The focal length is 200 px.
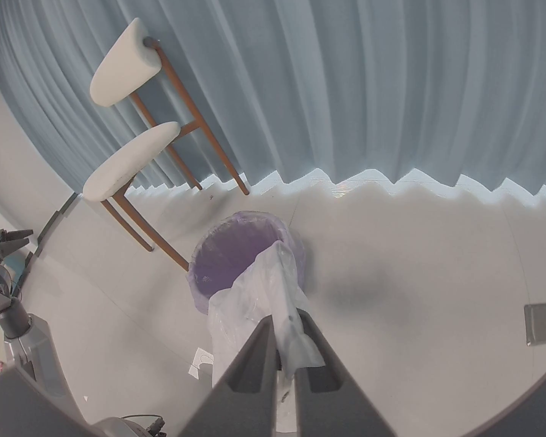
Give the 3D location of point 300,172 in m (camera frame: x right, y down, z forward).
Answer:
(0.113, -0.190, 0.799)

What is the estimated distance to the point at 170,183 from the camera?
115.9 centimetres

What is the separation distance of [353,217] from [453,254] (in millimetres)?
344

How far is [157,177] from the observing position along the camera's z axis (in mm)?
1171

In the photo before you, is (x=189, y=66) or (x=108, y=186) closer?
(x=108, y=186)

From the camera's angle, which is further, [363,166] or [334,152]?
[363,166]

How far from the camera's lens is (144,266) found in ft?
2.77

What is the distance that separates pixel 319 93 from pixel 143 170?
1.20 metres

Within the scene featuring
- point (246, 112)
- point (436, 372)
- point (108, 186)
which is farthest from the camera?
point (246, 112)

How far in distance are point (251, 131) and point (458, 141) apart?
2.391ft

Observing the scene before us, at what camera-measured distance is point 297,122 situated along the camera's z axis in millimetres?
651

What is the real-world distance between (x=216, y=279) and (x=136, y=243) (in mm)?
823

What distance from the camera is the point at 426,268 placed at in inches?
17.74

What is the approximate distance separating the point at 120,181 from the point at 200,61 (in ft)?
1.43

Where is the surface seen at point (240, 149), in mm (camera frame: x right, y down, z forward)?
(-134, -277, 767)

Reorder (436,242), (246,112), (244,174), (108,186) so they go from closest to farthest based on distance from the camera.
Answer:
(108,186) < (436,242) < (246,112) < (244,174)

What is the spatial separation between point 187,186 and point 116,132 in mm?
538

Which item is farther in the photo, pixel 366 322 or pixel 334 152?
pixel 334 152

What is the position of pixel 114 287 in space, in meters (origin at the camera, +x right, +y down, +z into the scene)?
(-0.812, 0.350, 0.822)

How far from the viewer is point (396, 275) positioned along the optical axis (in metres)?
0.48

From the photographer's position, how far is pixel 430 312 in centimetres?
37.9

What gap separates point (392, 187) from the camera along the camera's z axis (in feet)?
2.20

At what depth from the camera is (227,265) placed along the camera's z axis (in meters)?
0.50
